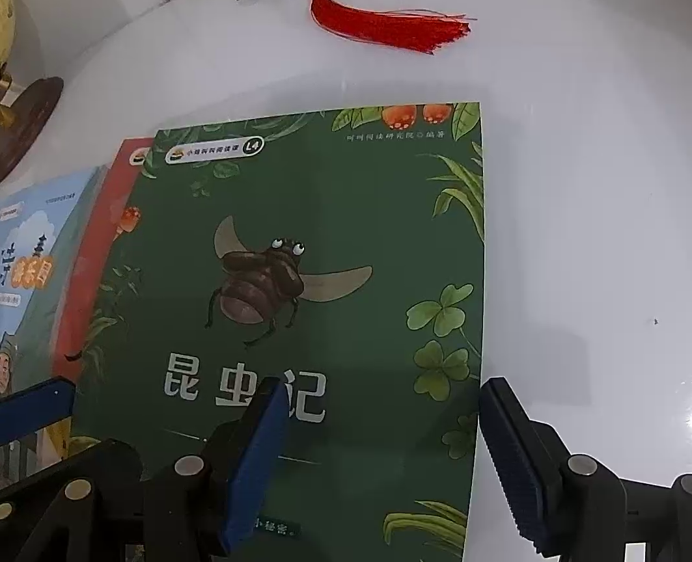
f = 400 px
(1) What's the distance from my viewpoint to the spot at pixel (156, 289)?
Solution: roughly 6.1 inches
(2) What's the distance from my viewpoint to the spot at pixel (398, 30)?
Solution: roughly 7.5 inches
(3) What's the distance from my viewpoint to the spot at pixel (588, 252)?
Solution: roughly 5.0 inches
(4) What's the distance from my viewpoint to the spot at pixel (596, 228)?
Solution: roughly 5.1 inches
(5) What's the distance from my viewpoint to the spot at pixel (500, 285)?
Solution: roughly 5.2 inches
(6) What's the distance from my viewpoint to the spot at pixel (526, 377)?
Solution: roughly 4.7 inches
